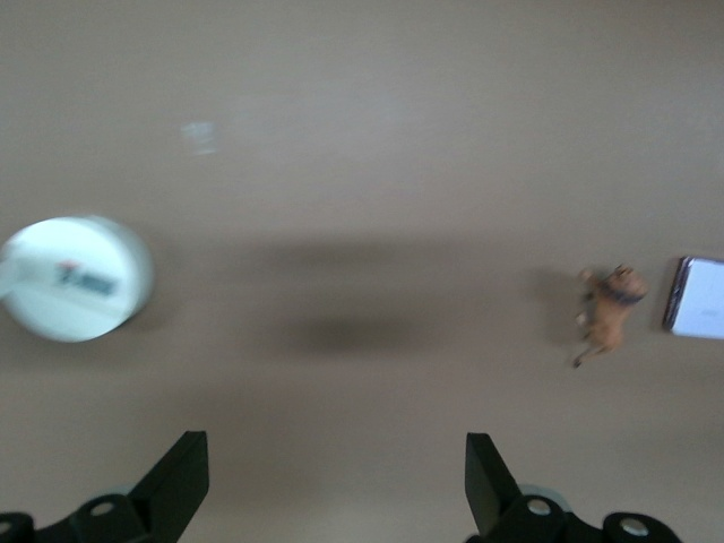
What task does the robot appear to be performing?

The gripper appears to be positioned above a surface with a few small objects on it, possibly in preparation for picking one up.

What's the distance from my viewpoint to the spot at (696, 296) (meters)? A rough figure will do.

About 0.48 meters from the camera.

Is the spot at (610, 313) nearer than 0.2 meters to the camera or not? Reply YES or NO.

NO

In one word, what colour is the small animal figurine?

Brown

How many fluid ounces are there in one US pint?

There are 16 US fluid ounces in one US pint.

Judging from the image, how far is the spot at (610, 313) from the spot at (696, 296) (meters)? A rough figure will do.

My estimate is 0.12 meters.

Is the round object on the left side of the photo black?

No, it is white.

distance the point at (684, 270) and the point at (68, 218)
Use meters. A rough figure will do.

Close to 0.63 meters.

